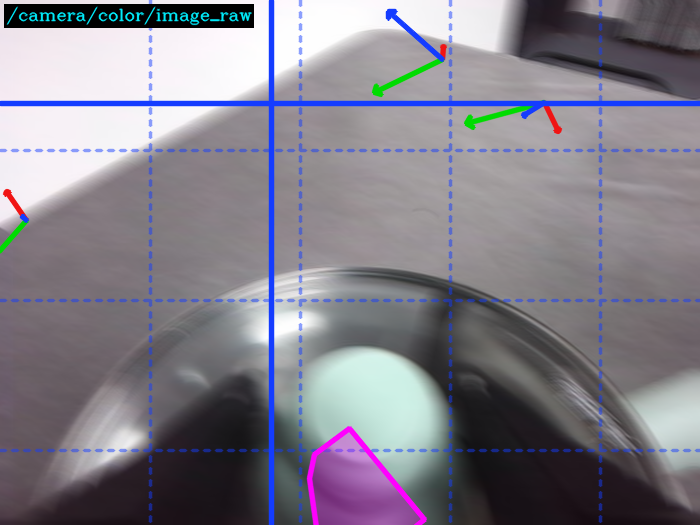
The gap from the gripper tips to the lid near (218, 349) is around 7 centimetres.
